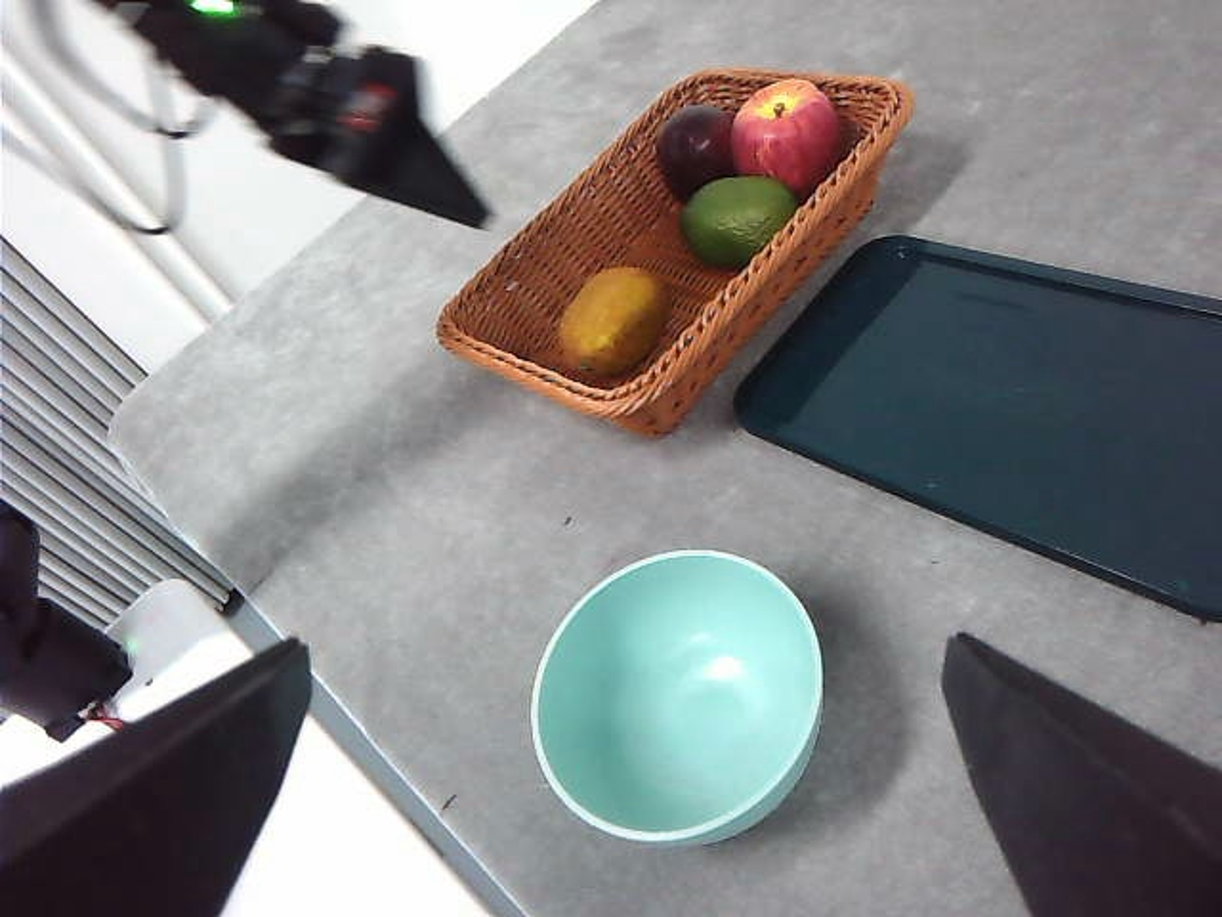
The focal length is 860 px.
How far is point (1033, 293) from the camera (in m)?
0.462
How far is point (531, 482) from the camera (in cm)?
51.6
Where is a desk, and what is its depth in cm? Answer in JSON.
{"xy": [384, 480], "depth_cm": 56.6}
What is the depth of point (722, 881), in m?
0.339
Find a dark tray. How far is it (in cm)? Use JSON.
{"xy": [1012, 409], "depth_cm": 42.1}
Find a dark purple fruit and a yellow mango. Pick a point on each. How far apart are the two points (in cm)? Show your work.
Dark purple fruit: pixel (697, 146), depth ≈ 55.6 cm
Yellow mango: pixel (611, 318), depth ≈ 50.4 cm
Difference in the image plane ≈ 13.1 cm
Depth difference = 55.6 - 50.4 = 5.2 cm
Distance = √(difference in the image plane² + depth difference²) = √(13.1² + 5.2²) = 14.1 cm
